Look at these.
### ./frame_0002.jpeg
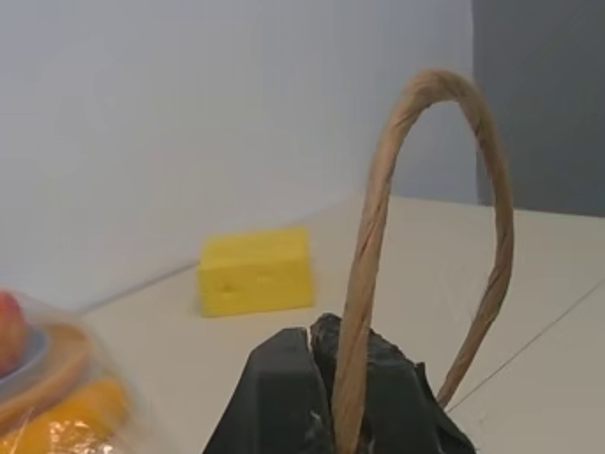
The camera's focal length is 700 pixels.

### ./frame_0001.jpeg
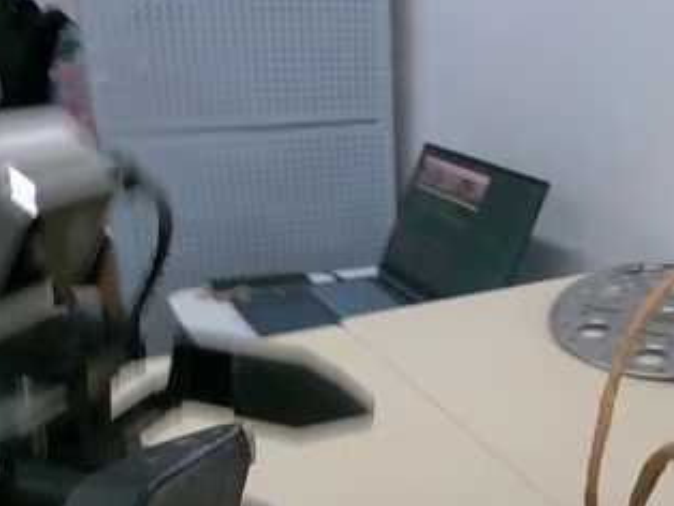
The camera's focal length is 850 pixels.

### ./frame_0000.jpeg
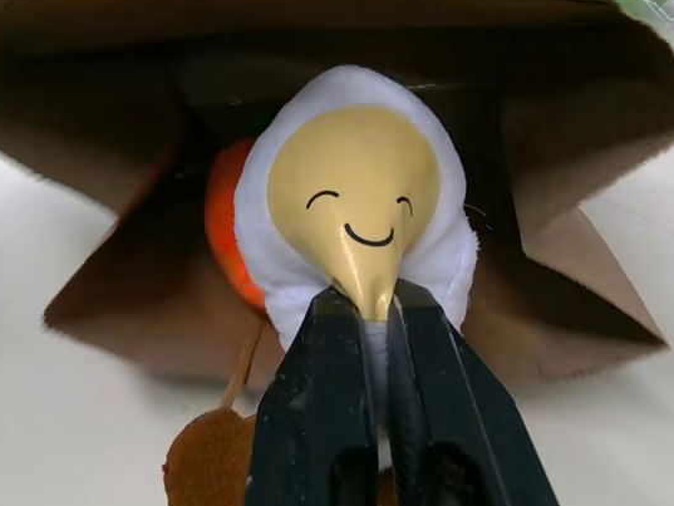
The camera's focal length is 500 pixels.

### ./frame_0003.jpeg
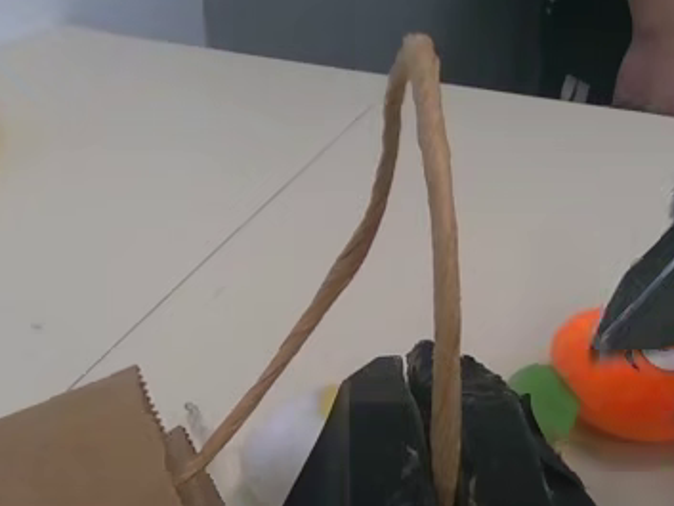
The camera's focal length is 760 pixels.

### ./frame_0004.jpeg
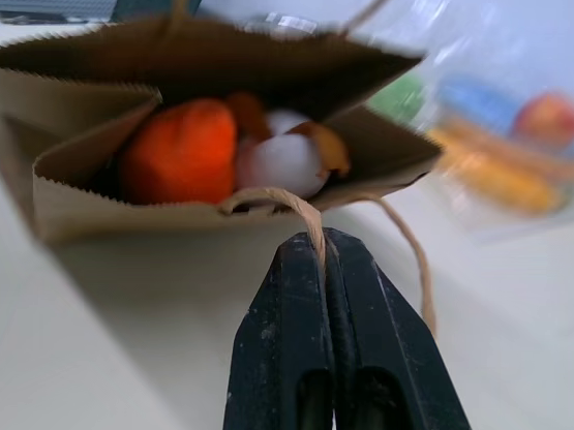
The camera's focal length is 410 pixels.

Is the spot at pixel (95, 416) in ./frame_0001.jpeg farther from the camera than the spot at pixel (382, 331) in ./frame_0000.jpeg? Yep
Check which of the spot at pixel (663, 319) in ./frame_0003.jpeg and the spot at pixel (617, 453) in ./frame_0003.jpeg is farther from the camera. The spot at pixel (617, 453) in ./frame_0003.jpeg
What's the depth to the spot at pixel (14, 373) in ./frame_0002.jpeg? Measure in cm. 42 centimetres
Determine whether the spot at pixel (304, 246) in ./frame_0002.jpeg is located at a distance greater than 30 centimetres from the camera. Yep
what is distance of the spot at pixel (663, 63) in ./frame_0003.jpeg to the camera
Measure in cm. 84 centimetres
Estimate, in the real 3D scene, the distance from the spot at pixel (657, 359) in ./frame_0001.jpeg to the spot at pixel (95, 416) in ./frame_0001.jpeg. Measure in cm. 54 centimetres
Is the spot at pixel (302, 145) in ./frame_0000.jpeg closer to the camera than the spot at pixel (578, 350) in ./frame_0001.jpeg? Yep
